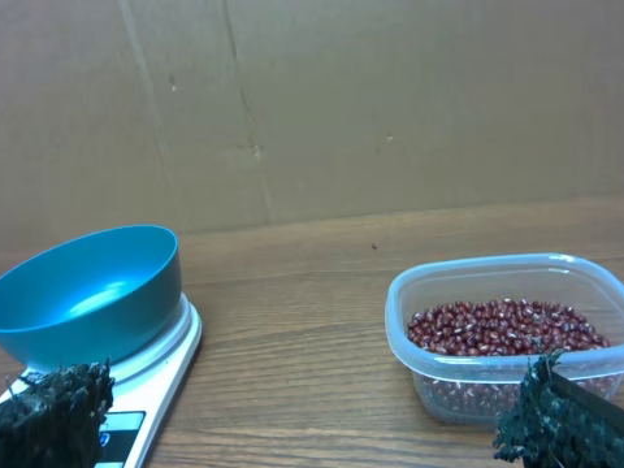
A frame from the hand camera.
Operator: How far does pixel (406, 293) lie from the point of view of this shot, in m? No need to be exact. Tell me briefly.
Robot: The range from the camera to pixel (406, 293) is 0.33 m.
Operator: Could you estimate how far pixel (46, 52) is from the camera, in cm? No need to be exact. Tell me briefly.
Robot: In this image, the depth of pixel (46, 52) is roughly 58 cm.
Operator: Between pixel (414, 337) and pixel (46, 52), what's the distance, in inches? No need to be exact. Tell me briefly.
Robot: As the crow flies, pixel (414, 337) to pixel (46, 52) is 24 in.
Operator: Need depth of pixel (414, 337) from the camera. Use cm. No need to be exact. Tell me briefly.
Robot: Pixel (414, 337) appears at a camera distance of 32 cm.
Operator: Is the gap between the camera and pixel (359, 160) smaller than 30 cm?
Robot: no
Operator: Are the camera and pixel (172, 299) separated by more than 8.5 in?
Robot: yes
